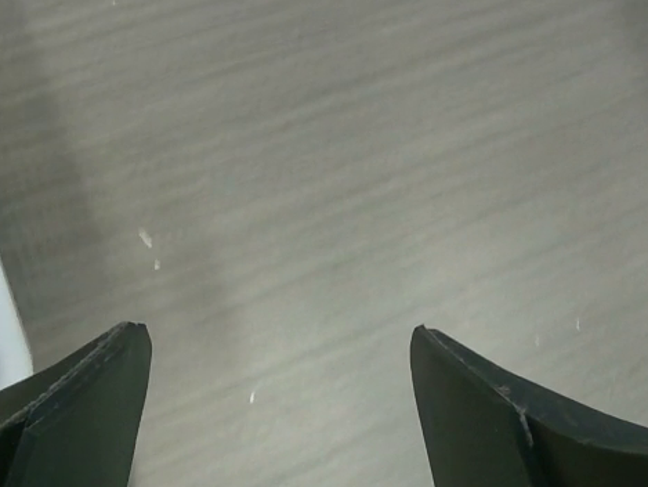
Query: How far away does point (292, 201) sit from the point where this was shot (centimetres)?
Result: 35.2cm.
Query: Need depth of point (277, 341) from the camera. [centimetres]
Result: 34.4cm.
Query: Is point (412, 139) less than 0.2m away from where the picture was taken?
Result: No.
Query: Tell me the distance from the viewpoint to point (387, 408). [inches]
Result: 14.1in.
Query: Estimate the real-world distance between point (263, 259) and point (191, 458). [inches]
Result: 5.2in.
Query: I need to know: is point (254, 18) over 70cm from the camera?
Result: No.
